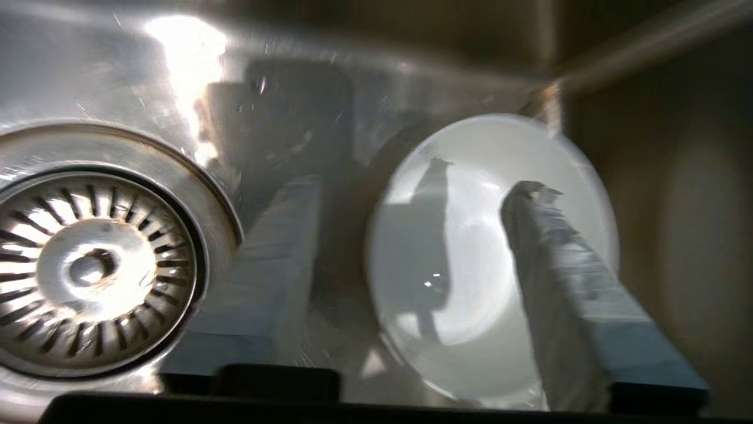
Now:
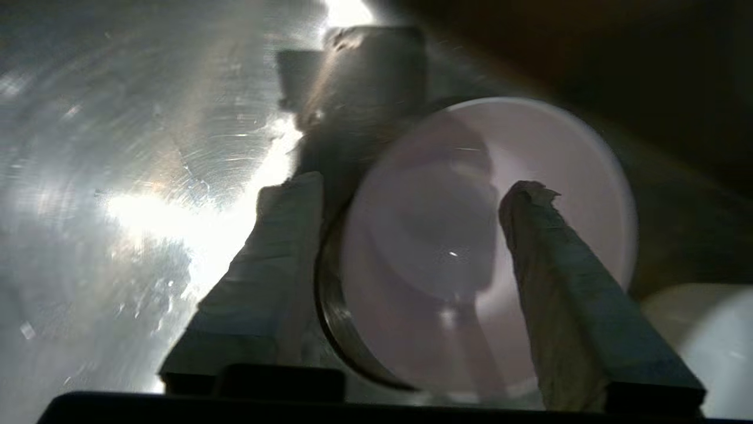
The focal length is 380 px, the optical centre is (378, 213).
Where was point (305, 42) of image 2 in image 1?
out of view
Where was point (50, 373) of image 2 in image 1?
out of view
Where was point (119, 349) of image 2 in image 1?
out of view
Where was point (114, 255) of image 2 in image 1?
out of view
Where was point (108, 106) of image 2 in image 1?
out of view
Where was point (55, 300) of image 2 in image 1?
out of view
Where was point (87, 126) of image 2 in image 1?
out of view
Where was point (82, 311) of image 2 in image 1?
out of view
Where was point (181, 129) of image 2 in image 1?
out of view
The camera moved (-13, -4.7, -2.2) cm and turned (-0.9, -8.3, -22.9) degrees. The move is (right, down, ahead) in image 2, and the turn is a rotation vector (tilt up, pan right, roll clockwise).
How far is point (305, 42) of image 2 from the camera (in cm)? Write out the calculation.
Same point in image 1: out of view, so can't triangulate
Estimated depth ≈ 16.1 cm
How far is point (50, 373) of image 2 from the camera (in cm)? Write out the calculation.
Same point in image 1: out of view, so can't triangulate
Estimated depth ≈ 15.4 cm
